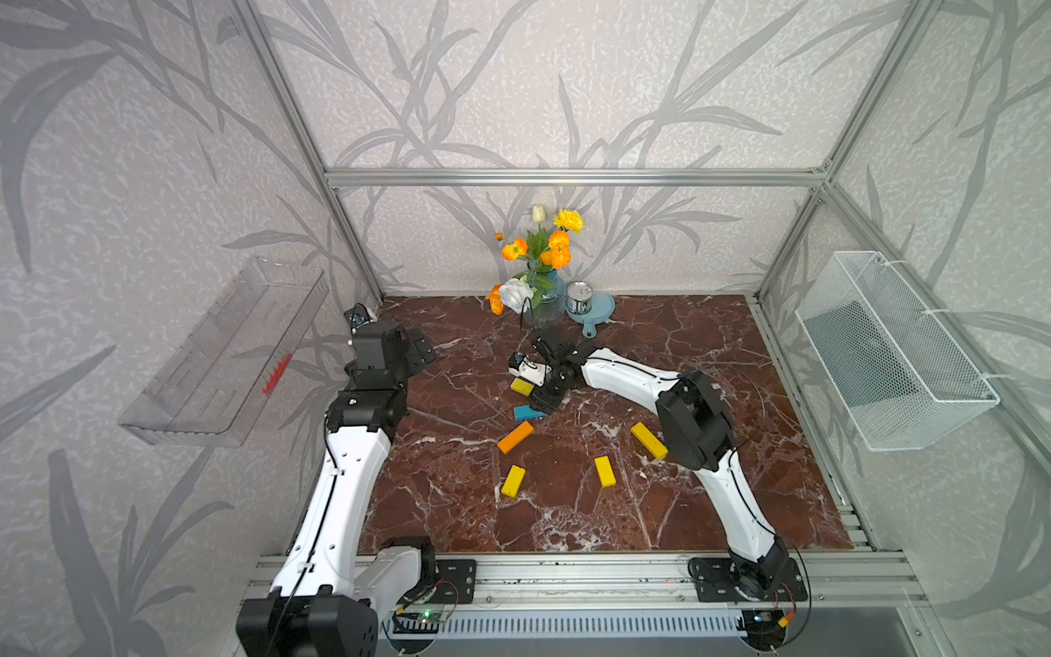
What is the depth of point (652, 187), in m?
1.013
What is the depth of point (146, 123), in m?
0.564
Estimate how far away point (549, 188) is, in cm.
101.1
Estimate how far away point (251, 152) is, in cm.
76.3
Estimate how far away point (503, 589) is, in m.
0.748
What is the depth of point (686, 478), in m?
0.880
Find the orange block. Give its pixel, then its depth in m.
(512, 439), 0.931 m
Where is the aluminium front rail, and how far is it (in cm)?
(856, 581), 76.8 cm
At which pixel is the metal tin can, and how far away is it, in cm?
(579, 292), 116.2 cm
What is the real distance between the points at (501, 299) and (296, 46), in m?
0.617
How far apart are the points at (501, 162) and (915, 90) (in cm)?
82.7
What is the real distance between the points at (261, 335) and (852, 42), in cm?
128.0
